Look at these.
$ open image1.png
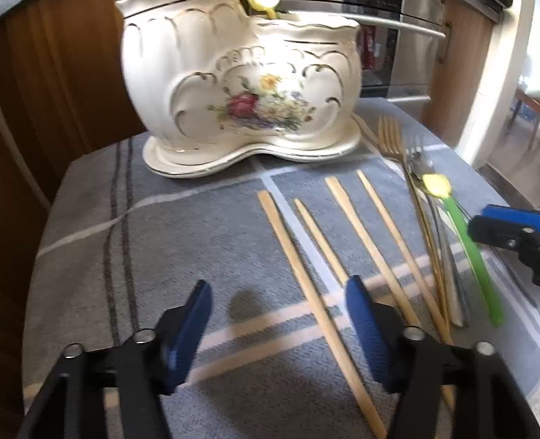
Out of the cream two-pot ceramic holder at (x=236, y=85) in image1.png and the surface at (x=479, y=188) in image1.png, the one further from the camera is the surface at (x=479, y=188) in image1.png.
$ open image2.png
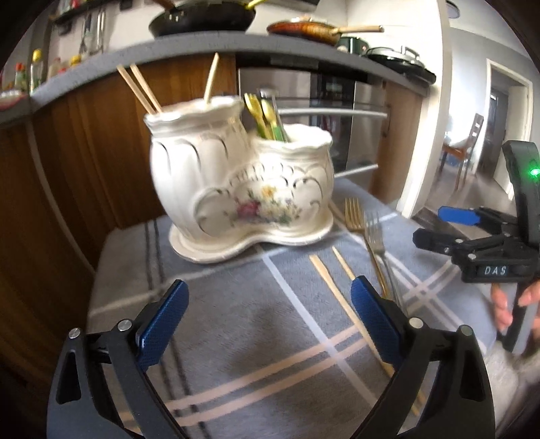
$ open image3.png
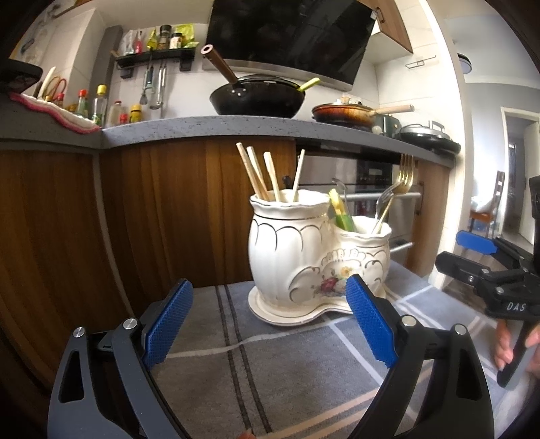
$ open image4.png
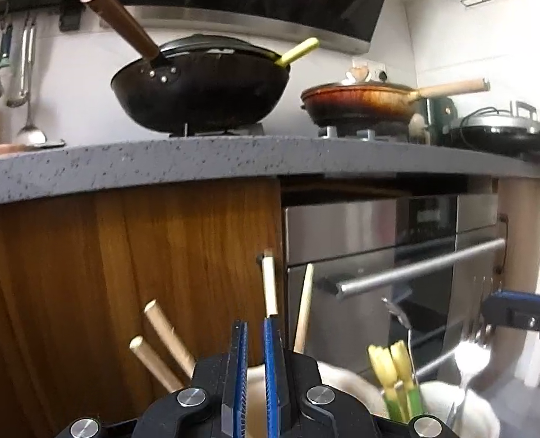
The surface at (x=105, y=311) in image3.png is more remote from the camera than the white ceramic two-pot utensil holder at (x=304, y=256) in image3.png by 0.105 m.
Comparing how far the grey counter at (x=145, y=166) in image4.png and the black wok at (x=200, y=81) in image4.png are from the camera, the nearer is the grey counter.
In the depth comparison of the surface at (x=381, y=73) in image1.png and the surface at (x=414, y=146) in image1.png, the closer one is the surface at (x=414, y=146) in image1.png.
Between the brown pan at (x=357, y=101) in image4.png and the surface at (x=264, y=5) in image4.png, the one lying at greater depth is the surface at (x=264, y=5) in image4.png.
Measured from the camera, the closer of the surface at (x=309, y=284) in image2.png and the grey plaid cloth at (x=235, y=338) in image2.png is the grey plaid cloth at (x=235, y=338) in image2.png.
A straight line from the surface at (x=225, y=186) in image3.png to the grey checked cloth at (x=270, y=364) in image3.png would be 0.369 m long.
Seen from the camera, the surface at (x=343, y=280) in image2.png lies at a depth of 0.195 m.
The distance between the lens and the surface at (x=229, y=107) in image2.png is 0.134 m.
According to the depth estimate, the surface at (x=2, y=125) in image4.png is 0.660 m from the camera.
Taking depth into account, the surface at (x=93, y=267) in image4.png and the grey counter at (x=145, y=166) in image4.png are 0.119 m apart.
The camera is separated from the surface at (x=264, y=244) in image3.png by 0.200 m.
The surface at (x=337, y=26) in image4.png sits 1.027 m from the camera.
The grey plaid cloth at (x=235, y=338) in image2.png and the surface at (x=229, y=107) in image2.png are 0.178 m apart.
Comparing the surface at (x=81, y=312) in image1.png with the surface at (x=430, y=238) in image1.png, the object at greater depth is the surface at (x=430, y=238) in image1.png.
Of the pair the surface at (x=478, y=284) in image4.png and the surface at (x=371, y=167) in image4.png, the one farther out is the surface at (x=478, y=284) in image4.png.
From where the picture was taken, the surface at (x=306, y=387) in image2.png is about 0.115 m away.
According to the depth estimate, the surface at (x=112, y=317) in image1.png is 0.129 m from the camera.
